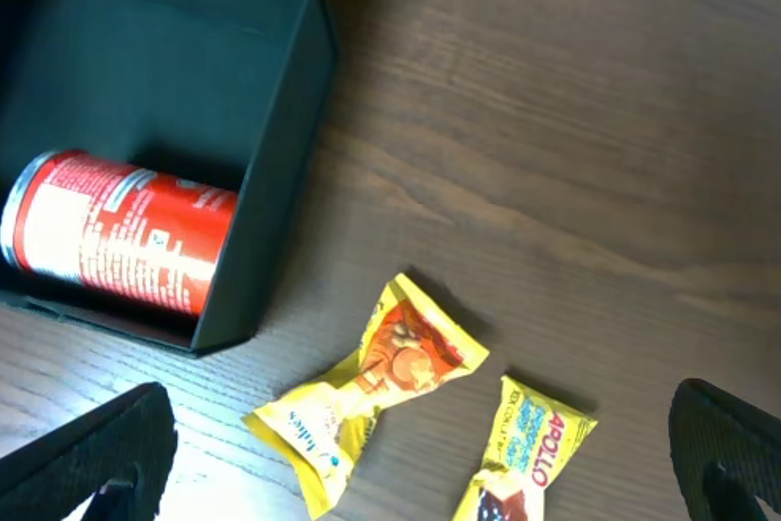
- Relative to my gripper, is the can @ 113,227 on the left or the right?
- left
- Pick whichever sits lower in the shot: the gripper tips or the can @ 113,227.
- the gripper tips
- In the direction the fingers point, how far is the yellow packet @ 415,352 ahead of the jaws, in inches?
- 5.6in
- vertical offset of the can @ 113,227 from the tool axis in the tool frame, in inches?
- 0.9in down
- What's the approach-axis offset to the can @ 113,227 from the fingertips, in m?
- 0.137m
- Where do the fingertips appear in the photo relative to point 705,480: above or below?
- above
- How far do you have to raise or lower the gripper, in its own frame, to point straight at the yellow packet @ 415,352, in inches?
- 3.7in down
